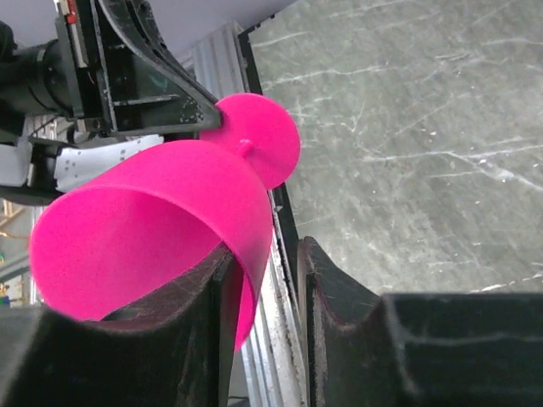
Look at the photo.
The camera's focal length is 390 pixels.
Need depth of the surface at <160, 216> from the camera. Answer: 19.7 cm.
Tell me the distance between the camera and the surface at <285, 70>. Answer: 60.5 cm.
Tell me how far it is between the surface at <210, 365> and the surface at <285, 70>. Answer: 57.4 cm.
Is the surface at <531, 136> or the surface at <117, 35> the nearer one? Answer: The surface at <117, 35>.
Between the surface at <292, 129> and the surface at <210, 365>, which is further from where the shot was taken? Answer: The surface at <292, 129>.
How far into the scene is the surface at <270, 74>, counting from the camera? Answer: 61.9 cm.
Give me the direct distance from the surface at <160, 216> to the surface at <531, 136>. Answer: 41.5 cm.
